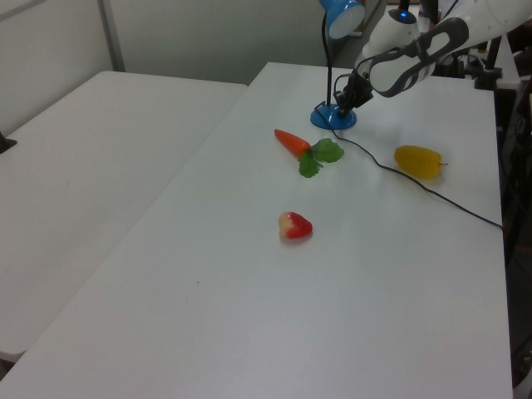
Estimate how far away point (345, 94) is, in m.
1.371
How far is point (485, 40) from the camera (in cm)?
103.0
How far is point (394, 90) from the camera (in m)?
1.153
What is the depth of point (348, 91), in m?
1.362
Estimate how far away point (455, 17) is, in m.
1.016
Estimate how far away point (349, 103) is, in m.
1.401
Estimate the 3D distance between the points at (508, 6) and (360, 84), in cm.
43.2
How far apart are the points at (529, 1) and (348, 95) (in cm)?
51.9
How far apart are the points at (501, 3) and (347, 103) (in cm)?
51.4
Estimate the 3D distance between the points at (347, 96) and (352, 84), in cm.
4.7
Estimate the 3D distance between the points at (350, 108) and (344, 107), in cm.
1.9
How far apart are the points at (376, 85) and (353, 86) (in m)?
0.180
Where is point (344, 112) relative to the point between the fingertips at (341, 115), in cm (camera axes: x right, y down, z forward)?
0.5, -0.5, -3.0
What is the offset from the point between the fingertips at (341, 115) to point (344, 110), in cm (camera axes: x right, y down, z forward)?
0.5, -0.9, -3.1
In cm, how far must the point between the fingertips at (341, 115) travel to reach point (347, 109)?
4.5
